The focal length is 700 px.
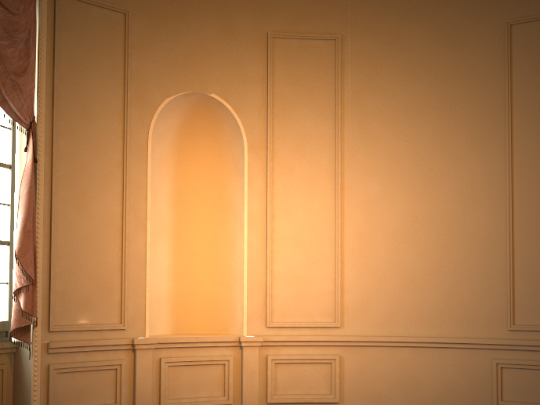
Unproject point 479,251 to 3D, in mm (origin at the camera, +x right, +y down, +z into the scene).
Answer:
(1918, 455, 6391)

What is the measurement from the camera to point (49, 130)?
5.68 meters

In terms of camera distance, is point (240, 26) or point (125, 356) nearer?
point (125, 356)

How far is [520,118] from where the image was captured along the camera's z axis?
21.0 ft

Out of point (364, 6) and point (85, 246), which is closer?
point (85, 246)

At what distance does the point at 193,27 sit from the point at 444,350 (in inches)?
149

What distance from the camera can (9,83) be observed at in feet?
17.9

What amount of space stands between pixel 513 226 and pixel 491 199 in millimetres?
323

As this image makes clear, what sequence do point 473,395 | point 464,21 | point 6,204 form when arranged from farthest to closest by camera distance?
1. point 464,21
2. point 473,395
3. point 6,204

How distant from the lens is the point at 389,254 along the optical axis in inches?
260

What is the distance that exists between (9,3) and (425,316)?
444 centimetres

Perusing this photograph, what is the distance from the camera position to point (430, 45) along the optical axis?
22.2 feet

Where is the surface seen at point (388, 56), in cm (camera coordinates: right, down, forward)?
(113, -140, 685)

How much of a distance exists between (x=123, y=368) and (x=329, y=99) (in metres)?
3.18

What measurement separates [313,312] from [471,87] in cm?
256

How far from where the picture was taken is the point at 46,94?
224 inches

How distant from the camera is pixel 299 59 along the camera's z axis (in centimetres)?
685

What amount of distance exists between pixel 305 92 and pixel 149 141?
1.60 meters

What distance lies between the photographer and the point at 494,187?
6415 millimetres

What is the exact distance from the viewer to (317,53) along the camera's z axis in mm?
6874

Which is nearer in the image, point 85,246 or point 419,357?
point 85,246

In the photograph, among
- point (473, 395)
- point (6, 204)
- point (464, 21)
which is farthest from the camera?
point (464, 21)

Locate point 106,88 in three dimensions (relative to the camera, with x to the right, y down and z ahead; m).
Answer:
(-1.41, -0.97, 6.08)
